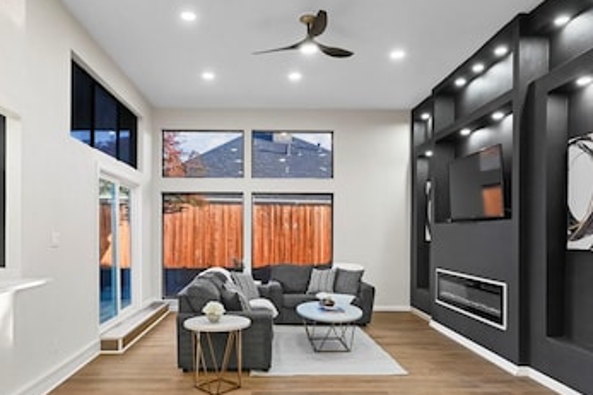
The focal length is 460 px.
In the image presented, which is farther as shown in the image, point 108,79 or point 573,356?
point 108,79

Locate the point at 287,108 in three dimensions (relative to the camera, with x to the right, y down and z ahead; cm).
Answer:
(-18, -146, 792)

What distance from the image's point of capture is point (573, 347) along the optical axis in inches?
150

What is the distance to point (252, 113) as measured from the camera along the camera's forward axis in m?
7.93

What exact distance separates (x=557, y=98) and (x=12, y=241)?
4647mm

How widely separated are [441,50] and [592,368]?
3622mm

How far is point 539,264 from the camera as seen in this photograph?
4290 millimetres

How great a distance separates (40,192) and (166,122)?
4.34m

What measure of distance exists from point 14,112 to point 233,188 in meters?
4.70

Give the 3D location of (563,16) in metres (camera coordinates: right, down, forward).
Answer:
(2.25, -1.52, 4.26)

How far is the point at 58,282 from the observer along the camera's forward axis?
12.8ft

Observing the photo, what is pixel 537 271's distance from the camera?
14.1ft

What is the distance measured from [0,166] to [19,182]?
0.28 metres

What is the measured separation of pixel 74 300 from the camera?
4.24 meters

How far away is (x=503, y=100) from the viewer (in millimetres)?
4933

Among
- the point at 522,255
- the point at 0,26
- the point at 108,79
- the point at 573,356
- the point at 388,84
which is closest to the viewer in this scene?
the point at 0,26

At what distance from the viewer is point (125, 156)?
657 centimetres

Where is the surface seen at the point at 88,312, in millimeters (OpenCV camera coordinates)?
(-2187, 1203, 4603)

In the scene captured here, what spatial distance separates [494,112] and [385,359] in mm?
2873

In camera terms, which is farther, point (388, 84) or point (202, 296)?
point (388, 84)

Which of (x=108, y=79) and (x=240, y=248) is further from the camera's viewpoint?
(x=240, y=248)

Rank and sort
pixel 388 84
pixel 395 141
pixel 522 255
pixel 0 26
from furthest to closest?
pixel 395 141
pixel 388 84
pixel 522 255
pixel 0 26

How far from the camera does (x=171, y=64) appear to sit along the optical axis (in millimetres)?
5696
